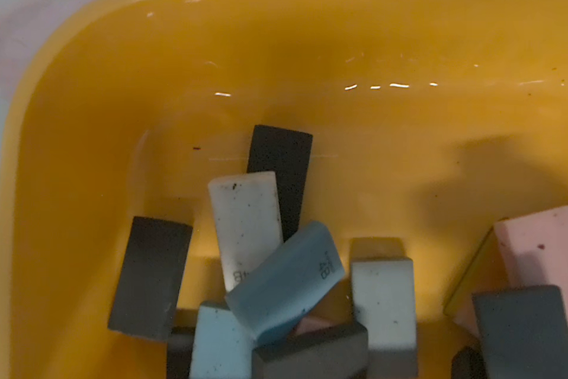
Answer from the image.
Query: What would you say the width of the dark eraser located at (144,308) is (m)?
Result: 0.026 meters
